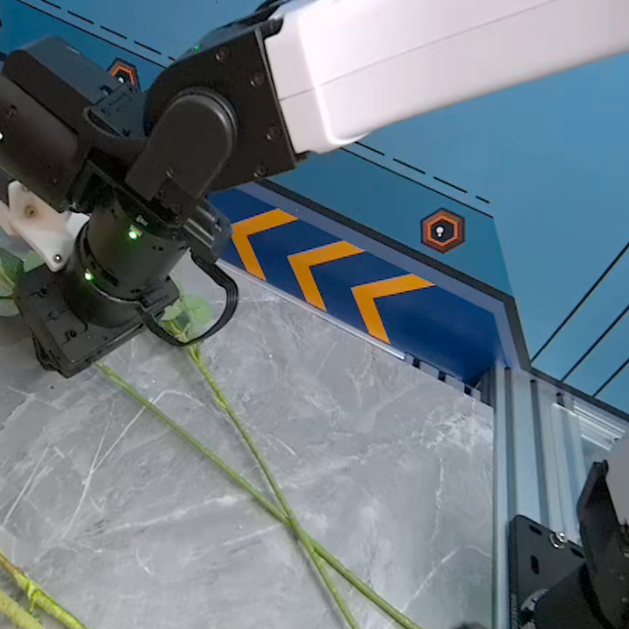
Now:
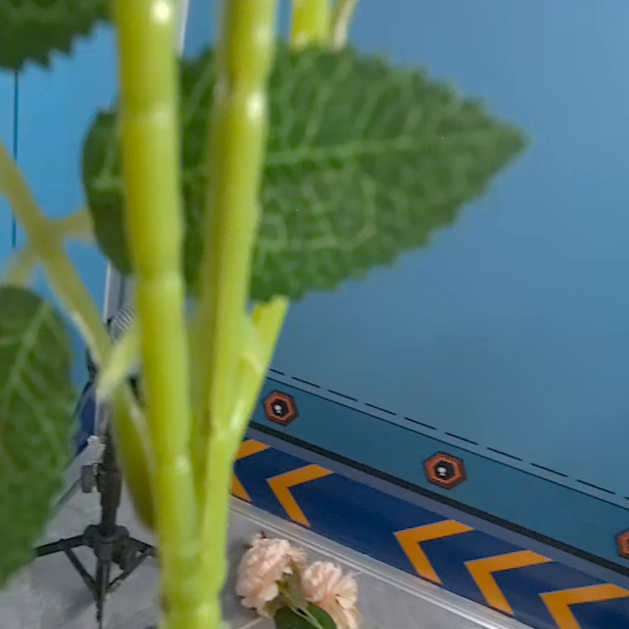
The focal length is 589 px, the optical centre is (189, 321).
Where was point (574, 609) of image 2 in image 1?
[378, 303]
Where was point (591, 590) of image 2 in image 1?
[395, 282]
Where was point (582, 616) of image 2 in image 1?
[386, 312]
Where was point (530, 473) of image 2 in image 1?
[353, 153]
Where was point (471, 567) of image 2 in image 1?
[293, 261]
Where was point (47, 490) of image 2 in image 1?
moved
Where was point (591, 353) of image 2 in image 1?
hidden
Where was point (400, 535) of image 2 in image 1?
[233, 228]
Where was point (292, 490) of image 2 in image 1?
hidden
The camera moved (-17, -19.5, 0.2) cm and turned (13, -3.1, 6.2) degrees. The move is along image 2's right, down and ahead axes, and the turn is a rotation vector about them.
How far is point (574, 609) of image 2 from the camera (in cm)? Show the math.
In image 1: (378, 303)
Lens distortion: small, but non-square pixels can throw off triangulation
Depth by eye ≈ 66.0 cm
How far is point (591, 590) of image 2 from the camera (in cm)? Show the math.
In image 1: (395, 282)
Lens distortion: small, but non-square pixels can throw off triangulation
Depth by eye ≈ 64.5 cm
